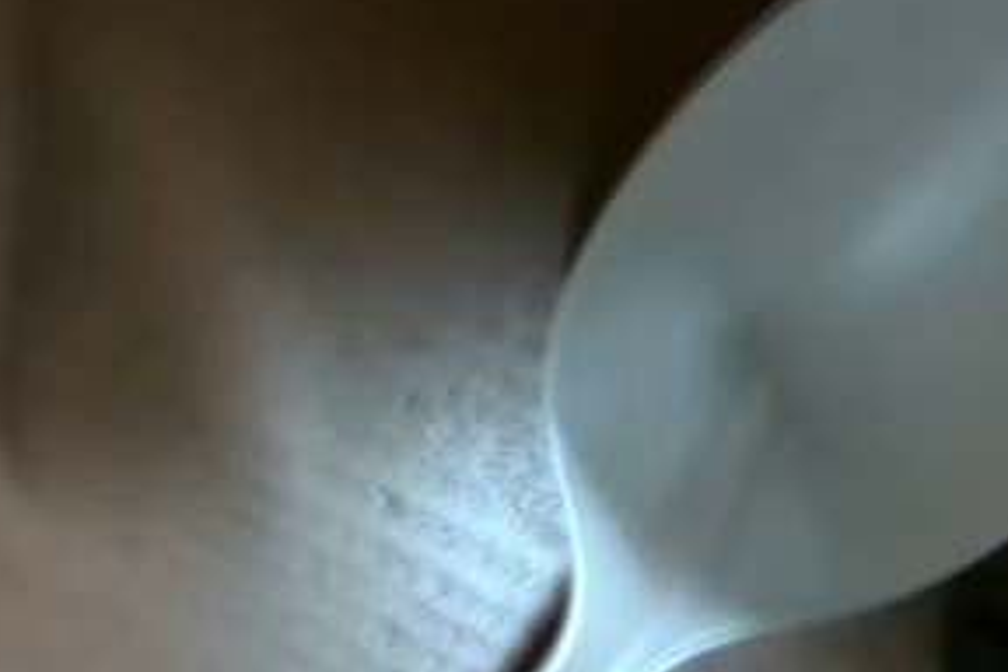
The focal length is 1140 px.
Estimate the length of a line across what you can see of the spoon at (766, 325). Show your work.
True size ≈ 4.3 cm
Endpoints: (624, 183), (988, 547)
Size in the image = √((988 − 624)² + (547 − 183)²) = 515 px
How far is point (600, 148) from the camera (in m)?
0.088
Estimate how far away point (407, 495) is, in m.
0.103
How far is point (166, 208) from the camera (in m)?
0.098
